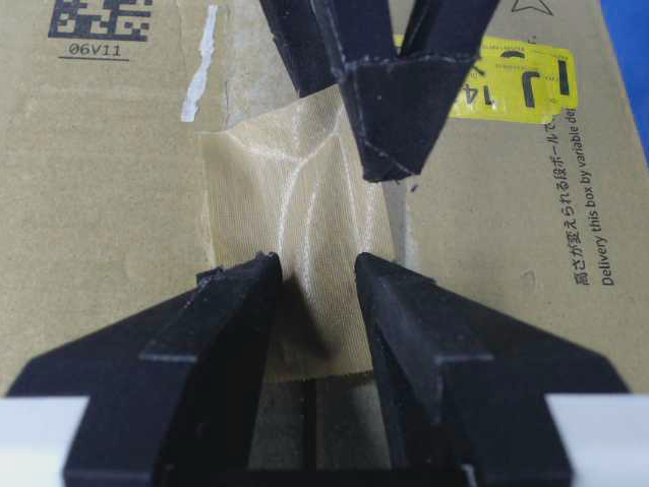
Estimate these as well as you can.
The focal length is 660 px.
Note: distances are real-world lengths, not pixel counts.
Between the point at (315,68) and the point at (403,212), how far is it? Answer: 4.6 cm or so.
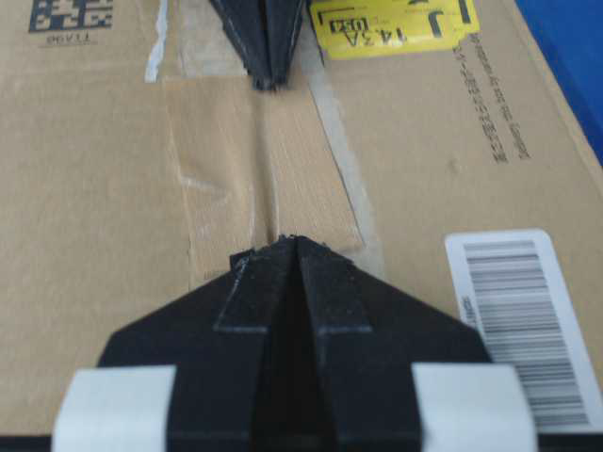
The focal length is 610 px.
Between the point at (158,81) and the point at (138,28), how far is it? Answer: 2.9 cm or so.
